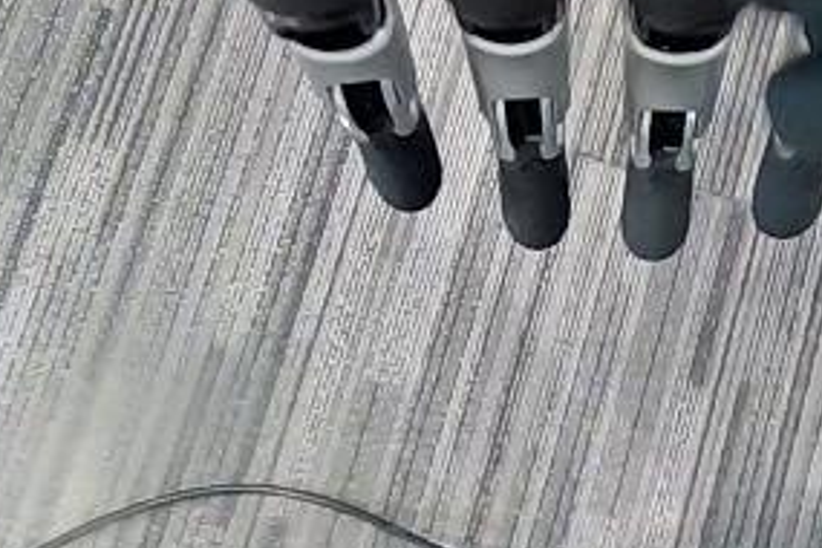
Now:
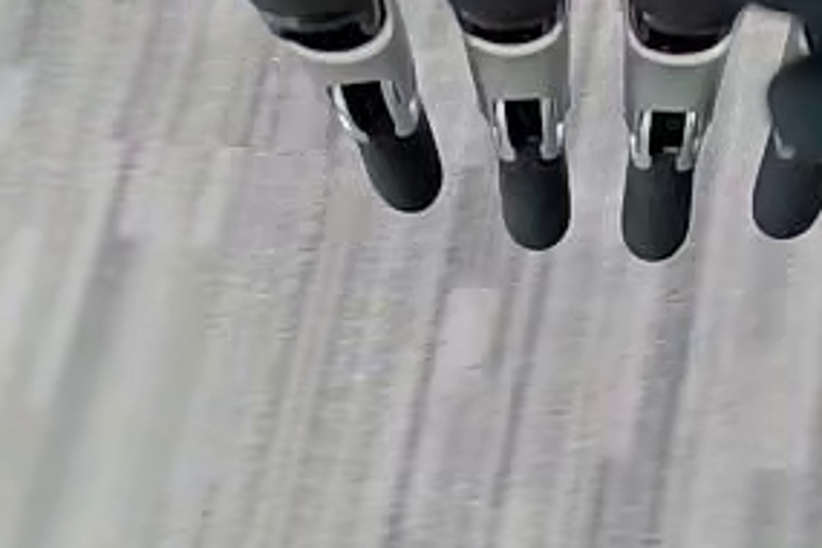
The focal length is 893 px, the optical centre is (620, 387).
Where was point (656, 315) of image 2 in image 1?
[288, 214]
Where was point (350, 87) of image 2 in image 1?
on the gripper
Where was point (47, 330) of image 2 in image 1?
out of view
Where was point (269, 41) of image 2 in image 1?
out of view
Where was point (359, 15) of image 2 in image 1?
on the gripper
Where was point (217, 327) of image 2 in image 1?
out of view
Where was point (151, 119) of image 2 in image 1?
out of view
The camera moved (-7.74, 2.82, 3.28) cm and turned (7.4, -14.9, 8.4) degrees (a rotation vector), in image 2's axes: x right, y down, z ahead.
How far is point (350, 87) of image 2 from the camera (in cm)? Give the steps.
Match in image 1: it moves with the camera, so can't triangulate
Depth: about 13.2 cm
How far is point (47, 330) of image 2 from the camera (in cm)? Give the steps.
Match in image 1: out of view, so can't triangulate
Depth: about 59.3 cm
